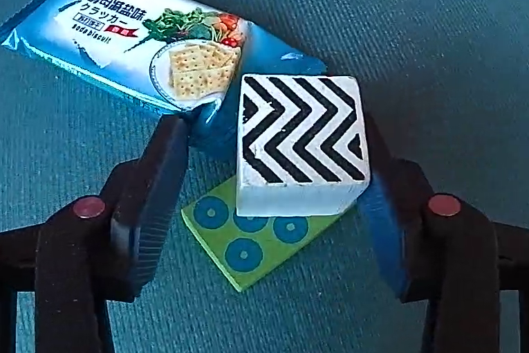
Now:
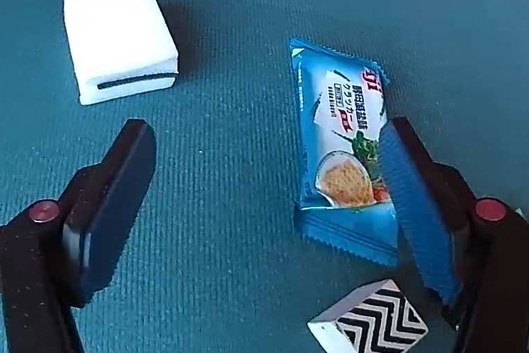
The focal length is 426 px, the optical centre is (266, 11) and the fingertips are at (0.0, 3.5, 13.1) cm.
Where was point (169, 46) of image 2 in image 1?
out of view
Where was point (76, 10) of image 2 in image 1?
out of view
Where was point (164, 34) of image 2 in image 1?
out of view
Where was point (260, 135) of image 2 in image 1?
[1, 63]
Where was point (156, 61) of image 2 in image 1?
out of view
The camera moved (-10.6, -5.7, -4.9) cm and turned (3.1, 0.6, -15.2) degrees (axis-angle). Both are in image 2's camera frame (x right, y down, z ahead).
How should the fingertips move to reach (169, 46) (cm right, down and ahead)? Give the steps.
Match in image 1: out of view, so can't triangulate
Estimated depth ≈ 18.1 cm
Right of the camera = (x - centre x) · depth / focal length = (169 - 266) · 18.1 / 426 = -4.1 cm
Down from the camera = (y - centre y) · depth / focal length = (46 - 11) · 18.1 / 426 = 1.5 cm
From the fingertips = (right, down, depth) - fingertips = (-4.1, 1.5, 18.1) - (0.0, 3.5, 13.1) = (-4.1, -2.0, 5.0) cm
Is that point where the fingertips would close? no
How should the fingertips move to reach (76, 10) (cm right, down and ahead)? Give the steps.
Match in image 1: out of view, so can't triangulate
Estimated depth ≈ 17.9 cm
Right of the camera ≈ -8.6 cm
Down from the camera ≈ 0.0 cm
From the fingertips = (right, down, depth) - fingertips = (-8.6, 0.0, 17.9) - (0.0, 3.5, 13.1) = (-8.6, -3.5, 4.8) cm
Is that point where the fingertips would close? no
